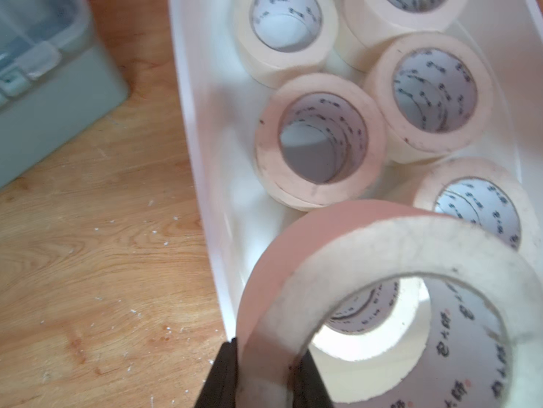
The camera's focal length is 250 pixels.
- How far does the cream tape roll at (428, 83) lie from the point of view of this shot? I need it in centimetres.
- I'd estimate 25.6 cm.
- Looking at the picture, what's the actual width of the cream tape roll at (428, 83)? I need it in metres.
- That'd be about 0.108 m.
